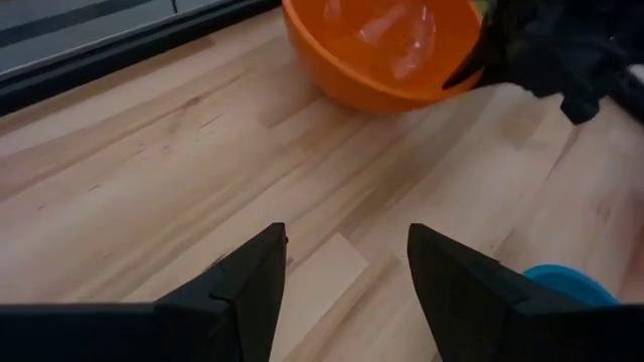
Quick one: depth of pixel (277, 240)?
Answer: 90 millimetres
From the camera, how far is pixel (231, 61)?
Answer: 355 millimetres
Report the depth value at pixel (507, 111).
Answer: 458 millimetres
